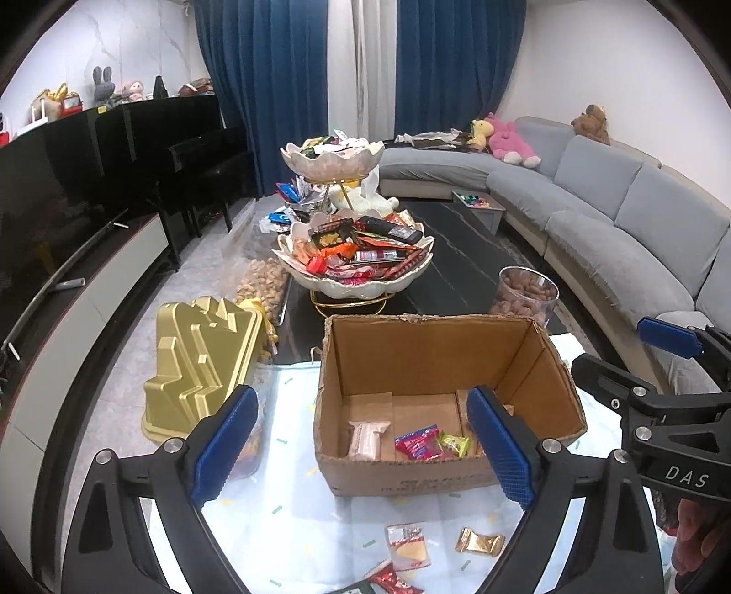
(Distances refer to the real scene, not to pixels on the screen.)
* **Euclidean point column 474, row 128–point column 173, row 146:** 230.3 cm.
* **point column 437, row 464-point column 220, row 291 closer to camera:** Point column 437, row 464.
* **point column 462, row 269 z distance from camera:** 63.4 cm.
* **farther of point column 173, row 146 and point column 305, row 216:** Point column 173, row 146.
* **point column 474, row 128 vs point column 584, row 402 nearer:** Point column 584, row 402.
